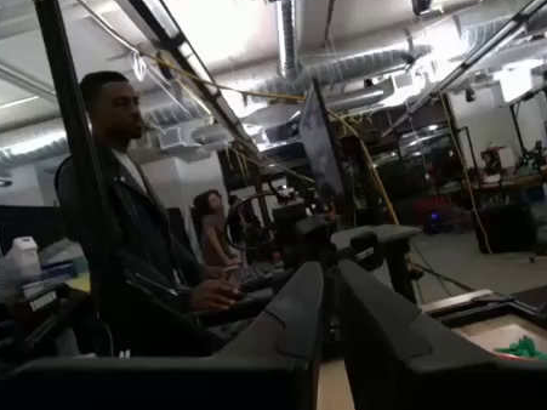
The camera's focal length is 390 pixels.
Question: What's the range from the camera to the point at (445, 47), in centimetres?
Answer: Its depth is about 396.5 centimetres.

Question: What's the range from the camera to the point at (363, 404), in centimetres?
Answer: It's roughly 8.4 centimetres from the lens.

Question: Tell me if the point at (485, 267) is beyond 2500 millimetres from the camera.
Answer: Yes.

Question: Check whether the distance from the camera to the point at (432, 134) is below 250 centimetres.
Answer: No.

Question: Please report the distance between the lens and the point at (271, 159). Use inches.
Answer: Approximately 195.6 inches.

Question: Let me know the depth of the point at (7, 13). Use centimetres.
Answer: Roughly 254.3 centimetres.

